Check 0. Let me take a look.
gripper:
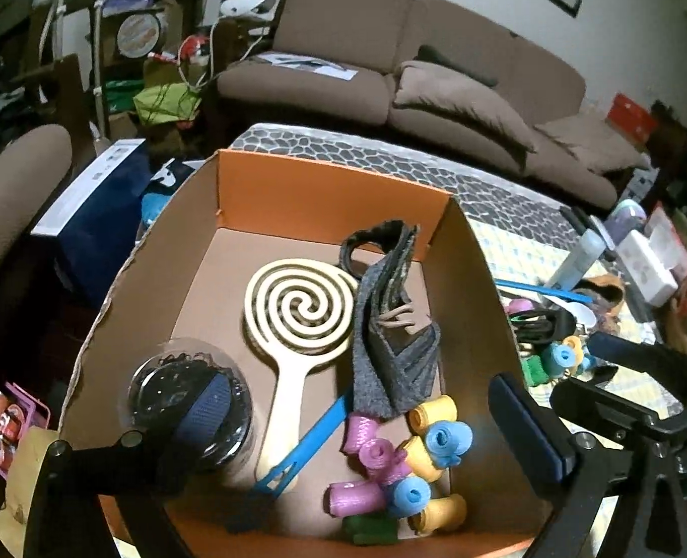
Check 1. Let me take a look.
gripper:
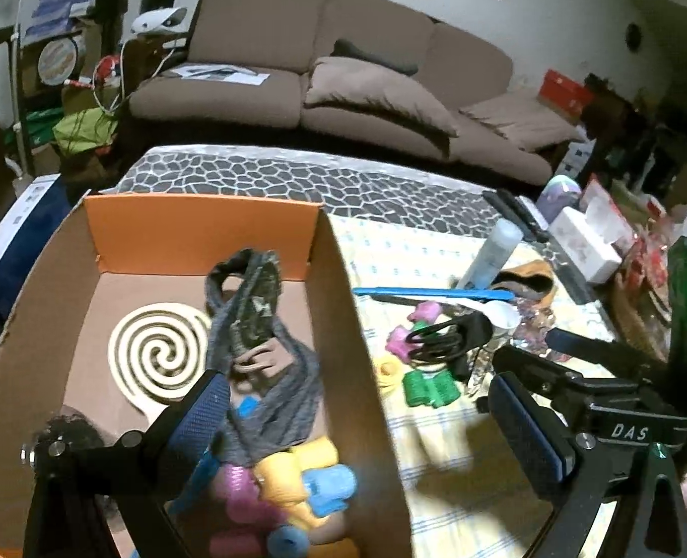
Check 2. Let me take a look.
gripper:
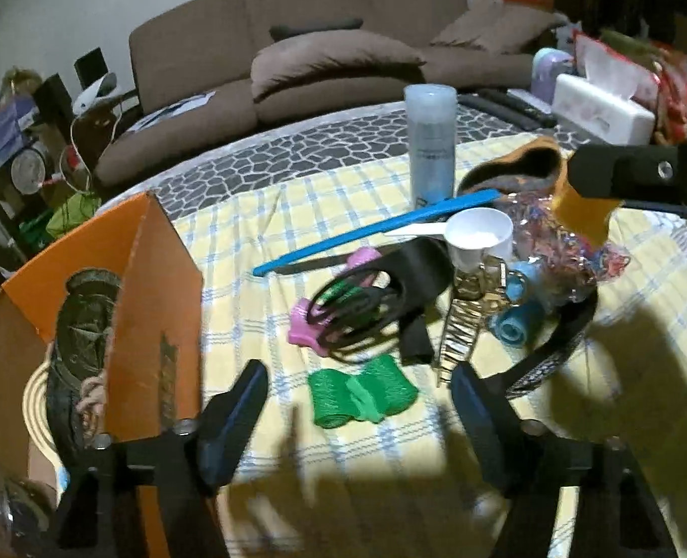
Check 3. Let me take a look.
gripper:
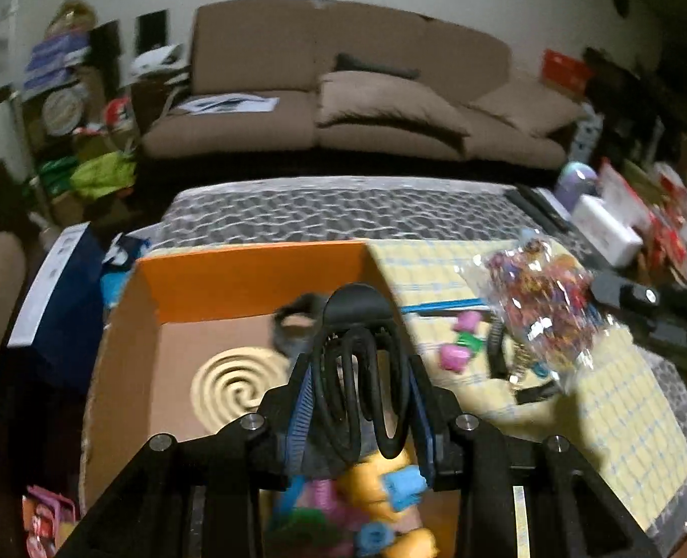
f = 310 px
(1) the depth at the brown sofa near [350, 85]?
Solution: 90.7 cm.
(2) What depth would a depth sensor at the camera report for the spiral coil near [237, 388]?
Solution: 23.8 cm.
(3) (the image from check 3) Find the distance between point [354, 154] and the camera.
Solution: 101.8 cm.
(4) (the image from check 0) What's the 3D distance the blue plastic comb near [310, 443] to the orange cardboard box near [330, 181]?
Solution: 22.3 cm.
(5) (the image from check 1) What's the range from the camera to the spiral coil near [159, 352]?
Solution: 19.8 cm.
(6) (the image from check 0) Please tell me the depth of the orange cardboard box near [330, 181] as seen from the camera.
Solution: 28.3 cm.
